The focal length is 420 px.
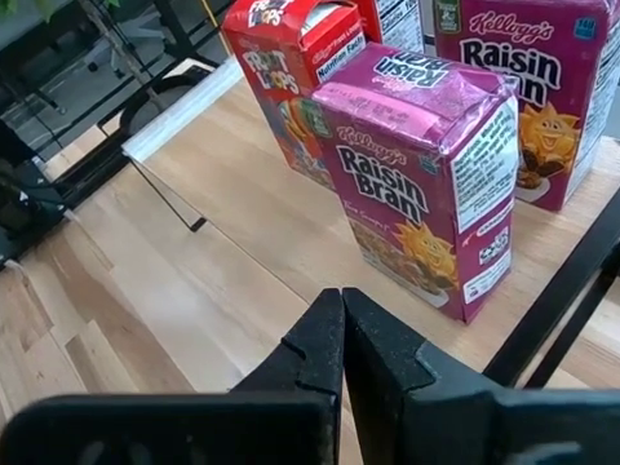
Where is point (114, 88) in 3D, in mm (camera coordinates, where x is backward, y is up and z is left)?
(-2859, 994, 1351)

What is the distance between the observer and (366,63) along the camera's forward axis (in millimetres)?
166

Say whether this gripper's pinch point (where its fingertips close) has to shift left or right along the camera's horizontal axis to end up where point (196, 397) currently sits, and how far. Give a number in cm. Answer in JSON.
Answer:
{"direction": "left", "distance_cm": 1.9}

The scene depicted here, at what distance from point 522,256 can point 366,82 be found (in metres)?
0.139

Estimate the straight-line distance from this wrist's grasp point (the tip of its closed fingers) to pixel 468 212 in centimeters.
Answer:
7.1

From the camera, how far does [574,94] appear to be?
17.9cm

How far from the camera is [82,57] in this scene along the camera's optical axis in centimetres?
326.6

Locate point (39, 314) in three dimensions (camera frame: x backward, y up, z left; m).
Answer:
(-0.538, -0.107, 0.353)

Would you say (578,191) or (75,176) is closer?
(578,191)

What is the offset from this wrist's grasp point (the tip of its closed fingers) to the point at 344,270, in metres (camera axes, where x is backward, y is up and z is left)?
(-0.152, -0.005, -0.012)

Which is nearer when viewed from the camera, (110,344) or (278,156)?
(278,156)

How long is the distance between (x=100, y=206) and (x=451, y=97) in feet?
2.037

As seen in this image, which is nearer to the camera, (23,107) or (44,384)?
(44,384)

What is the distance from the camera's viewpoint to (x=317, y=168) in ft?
0.960

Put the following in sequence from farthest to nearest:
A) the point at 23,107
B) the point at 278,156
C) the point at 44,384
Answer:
the point at 23,107 > the point at 44,384 > the point at 278,156

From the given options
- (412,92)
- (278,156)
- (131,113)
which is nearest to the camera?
(412,92)

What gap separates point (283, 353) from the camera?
69 millimetres

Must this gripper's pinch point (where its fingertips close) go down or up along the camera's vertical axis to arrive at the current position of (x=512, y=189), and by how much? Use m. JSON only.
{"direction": "up", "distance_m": 0.036}

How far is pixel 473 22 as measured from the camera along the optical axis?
18.6 centimetres

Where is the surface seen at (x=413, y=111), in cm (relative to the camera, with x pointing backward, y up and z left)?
(-14.1, 4.0, -3.5)

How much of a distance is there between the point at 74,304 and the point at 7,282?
0.157m

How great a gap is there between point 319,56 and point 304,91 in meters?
0.023

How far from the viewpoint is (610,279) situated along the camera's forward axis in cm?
34.9

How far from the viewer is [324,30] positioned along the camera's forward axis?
205 millimetres

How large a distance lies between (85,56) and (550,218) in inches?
149.34

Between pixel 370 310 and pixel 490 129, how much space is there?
8.4 cm

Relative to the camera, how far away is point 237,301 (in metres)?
0.456
